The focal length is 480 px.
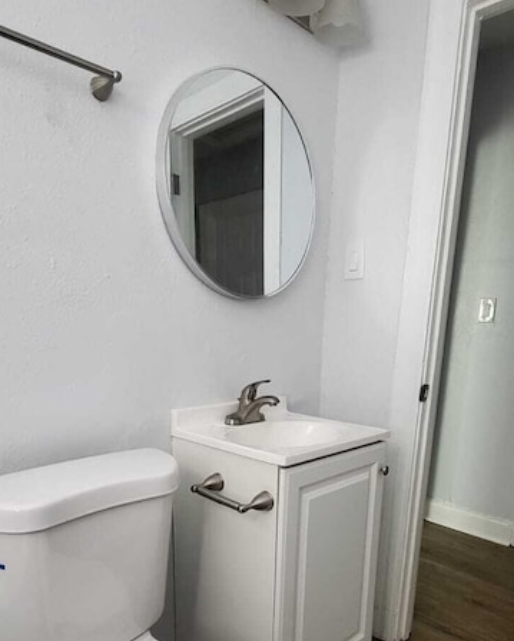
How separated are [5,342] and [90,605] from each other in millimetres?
542

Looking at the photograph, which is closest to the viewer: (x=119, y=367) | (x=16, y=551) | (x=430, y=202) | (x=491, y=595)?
(x=16, y=551)

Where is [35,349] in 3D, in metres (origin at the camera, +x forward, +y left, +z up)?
(1.01, 0.46, -0.07)

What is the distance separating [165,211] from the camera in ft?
4.03

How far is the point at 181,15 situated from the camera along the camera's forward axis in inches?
51.8

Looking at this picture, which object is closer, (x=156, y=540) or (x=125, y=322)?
(x=156, y=540)

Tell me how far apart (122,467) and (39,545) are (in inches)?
8.5

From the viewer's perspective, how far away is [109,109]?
3.80 feet

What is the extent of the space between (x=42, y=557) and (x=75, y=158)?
80cm

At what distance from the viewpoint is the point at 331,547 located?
3.63 ft

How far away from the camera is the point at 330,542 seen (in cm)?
110

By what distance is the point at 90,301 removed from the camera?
1098 mm

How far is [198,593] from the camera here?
1.15 meters

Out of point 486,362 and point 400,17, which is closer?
point 400,17

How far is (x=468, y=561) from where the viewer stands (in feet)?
6.75

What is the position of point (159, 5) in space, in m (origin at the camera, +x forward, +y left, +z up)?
(1.27, 0.22, 0.69)

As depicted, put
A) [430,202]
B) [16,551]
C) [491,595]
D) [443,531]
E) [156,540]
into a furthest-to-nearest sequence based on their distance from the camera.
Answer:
1. [443,531]
2. [491,595]
3. [430,202]
4. [156,540]
5. [16,551]

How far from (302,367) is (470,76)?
2.99 feet

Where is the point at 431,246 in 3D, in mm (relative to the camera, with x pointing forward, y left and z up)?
(1449, -490, 186)

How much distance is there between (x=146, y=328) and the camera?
120 centimetres

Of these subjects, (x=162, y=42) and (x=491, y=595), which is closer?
(x=162, y=42)

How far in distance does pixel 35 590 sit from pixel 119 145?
94cm

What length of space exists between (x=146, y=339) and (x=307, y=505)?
0.55 metres
